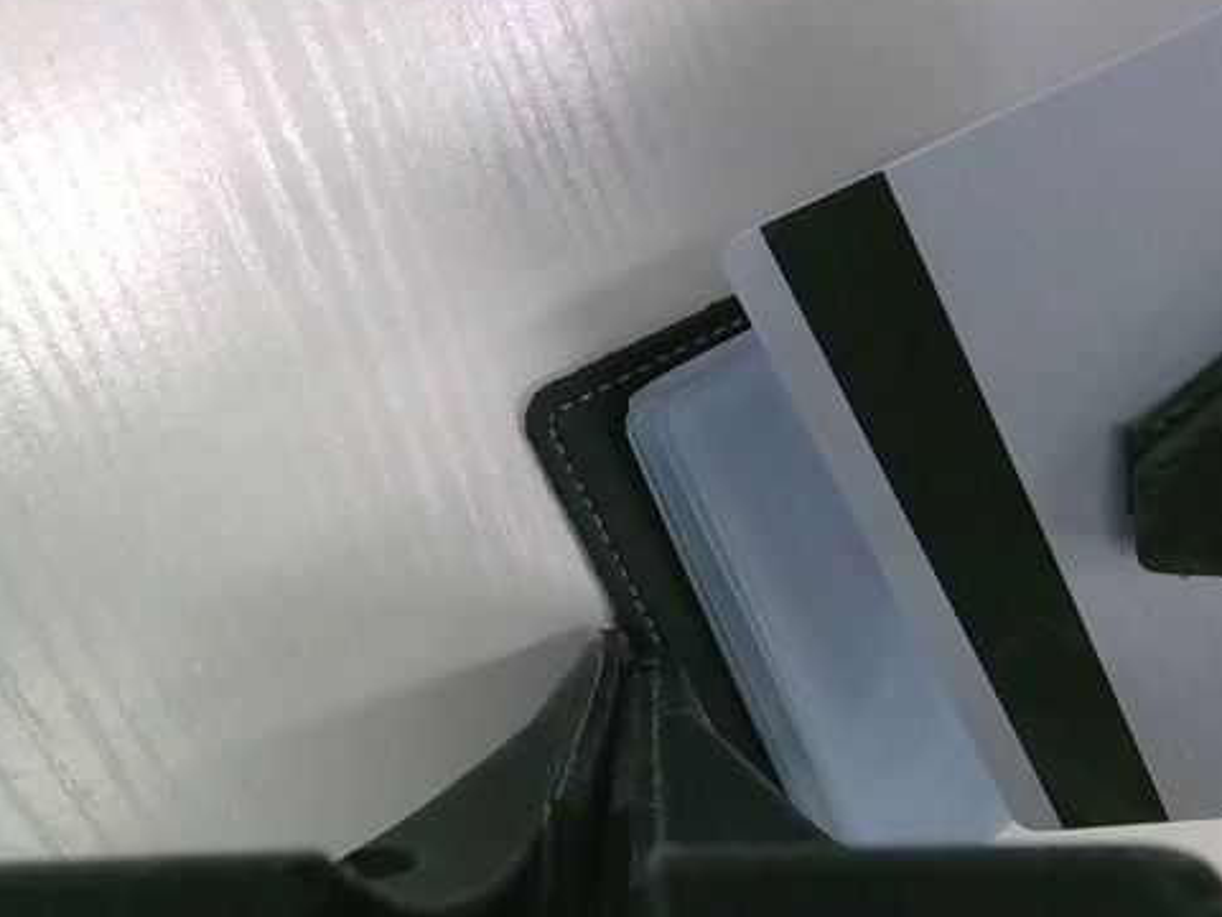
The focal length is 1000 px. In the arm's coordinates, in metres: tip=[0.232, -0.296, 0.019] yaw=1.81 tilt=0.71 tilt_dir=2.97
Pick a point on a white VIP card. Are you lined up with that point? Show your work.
White VIP card: pixel (971, 312)
Where the gripper would land if lowered vertically: (625, 663)
Offset right in the image ~ 0.017 m
Offset up in the image ~ 0.052 m
Image right, in the arm's axes = (cos(yaw), sin(yaw)) = (cos(1.81), sin(1.81)) = (-0.237, 0.972)
Image up, in the arm's axes = (-sin(yaw), cos(yaw)) = (-0.972, -0.237)
Move = offset right * image right + offset up * image up = 0.017 * (-0.237, 0.972) + 0.052 * (-0.972, -0.237) = (-0.055, 0.004) m
Goal = tip + move = (0.232, -0.296) + (-0.055, 0.004) = (0.177, -0.292) m
Distance to move = sqrt((-0.055)**2 + 0.004**2) = 0.055 m
Lined up (within 0.02 m)? 0.055 >= 0.02, so no
